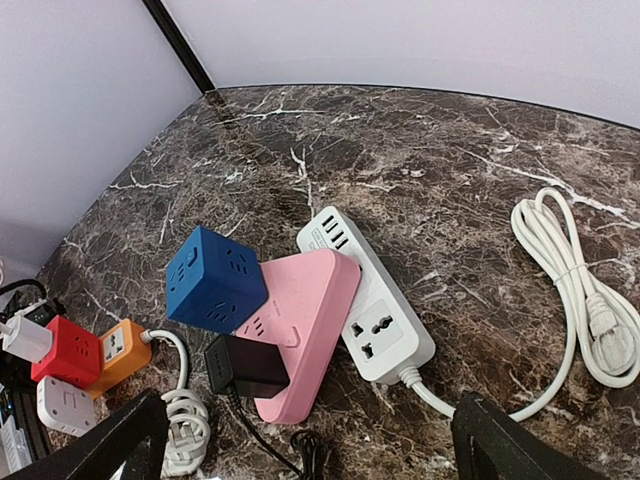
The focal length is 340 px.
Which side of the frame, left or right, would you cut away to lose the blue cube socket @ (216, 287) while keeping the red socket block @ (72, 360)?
right
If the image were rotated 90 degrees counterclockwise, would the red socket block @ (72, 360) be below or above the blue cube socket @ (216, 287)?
below
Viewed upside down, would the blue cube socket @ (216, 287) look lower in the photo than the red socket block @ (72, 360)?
yes
